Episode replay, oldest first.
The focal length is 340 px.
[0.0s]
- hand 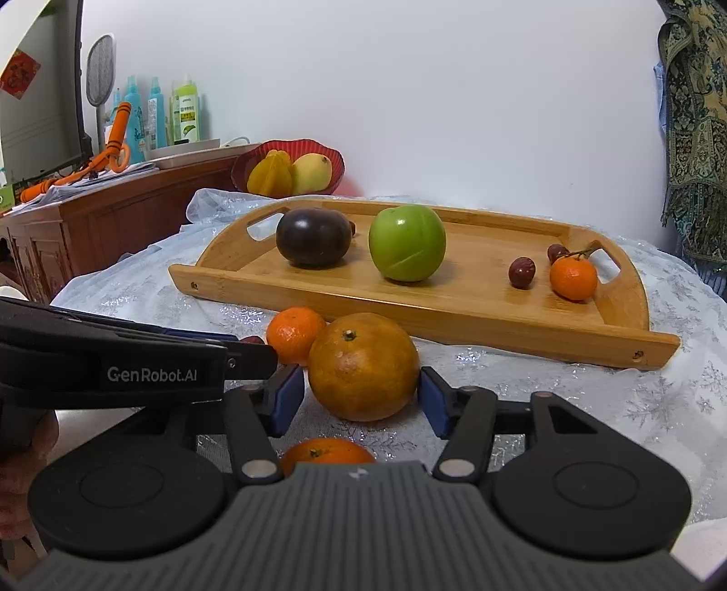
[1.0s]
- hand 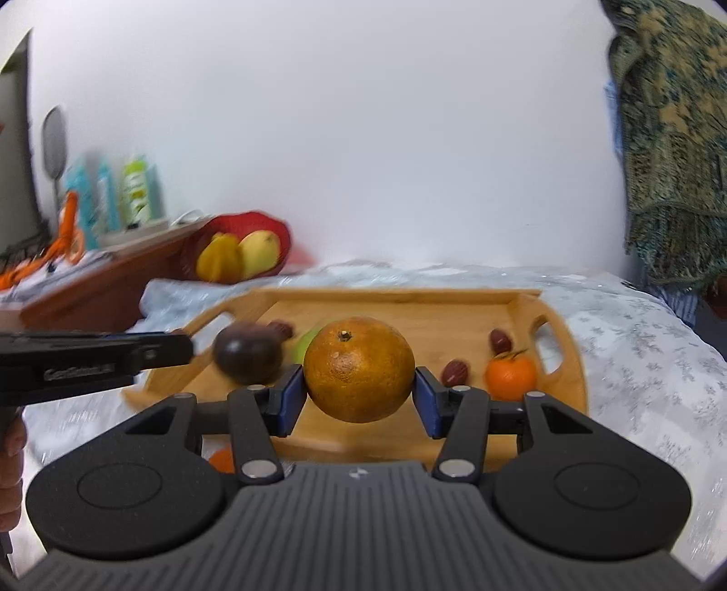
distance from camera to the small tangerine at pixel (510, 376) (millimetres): 222
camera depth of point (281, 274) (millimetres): 653
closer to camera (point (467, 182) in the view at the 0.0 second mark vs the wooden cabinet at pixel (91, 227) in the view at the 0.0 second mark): wooden cabinet at pixel (91, 227) in the view at the 0.0 second mark
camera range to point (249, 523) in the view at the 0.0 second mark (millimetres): 42
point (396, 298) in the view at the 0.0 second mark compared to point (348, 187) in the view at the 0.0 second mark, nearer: point (396, 298) in the view at the 0.0 second mark
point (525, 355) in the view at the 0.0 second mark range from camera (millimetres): 181
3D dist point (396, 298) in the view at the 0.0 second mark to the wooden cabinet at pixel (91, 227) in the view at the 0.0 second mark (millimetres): 446
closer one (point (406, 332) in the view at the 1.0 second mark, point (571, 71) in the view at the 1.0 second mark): point (406, 332) in the view at the 1.0 second mark
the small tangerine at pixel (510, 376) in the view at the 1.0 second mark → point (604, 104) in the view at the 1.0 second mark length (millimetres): 657
